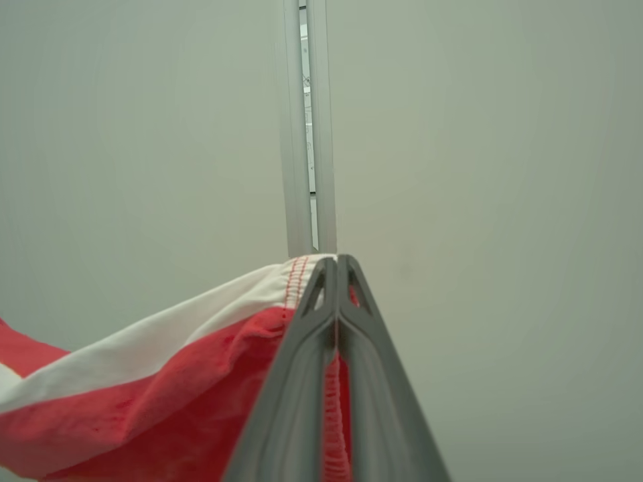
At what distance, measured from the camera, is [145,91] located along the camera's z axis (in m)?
0.565

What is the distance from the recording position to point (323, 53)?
49.1 centimetres

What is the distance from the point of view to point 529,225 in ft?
1.420

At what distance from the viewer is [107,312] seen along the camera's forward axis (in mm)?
624

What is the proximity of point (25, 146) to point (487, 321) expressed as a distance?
90.3 centimetres

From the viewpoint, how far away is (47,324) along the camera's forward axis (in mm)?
671

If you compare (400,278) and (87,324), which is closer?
(400,278)

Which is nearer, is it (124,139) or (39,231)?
(124,139)

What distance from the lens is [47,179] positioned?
0.638 m

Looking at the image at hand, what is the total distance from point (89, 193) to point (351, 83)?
51.7cm

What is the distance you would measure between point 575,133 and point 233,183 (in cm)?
48.4

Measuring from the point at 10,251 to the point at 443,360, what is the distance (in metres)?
0.876

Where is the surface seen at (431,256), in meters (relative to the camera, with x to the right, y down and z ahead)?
(0.157, 0.023, 0.470)

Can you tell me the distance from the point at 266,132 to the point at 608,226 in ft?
1.601

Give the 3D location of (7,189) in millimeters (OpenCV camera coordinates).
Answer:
(-658, -109, 670)

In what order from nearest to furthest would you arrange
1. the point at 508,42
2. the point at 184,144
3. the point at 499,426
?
the point at 508,42 → the point at 499,426 → the point at 184,144

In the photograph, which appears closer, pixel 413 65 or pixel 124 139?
pixel 413 65

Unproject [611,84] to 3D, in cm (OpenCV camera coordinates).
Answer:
(36.2, -19.5, 39.4)

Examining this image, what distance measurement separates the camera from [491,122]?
435 millimetres

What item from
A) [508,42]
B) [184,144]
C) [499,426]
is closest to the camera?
[508,42]

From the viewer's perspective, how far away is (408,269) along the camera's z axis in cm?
48.1

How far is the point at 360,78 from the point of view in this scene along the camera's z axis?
479 mm

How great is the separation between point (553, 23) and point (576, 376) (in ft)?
1.526
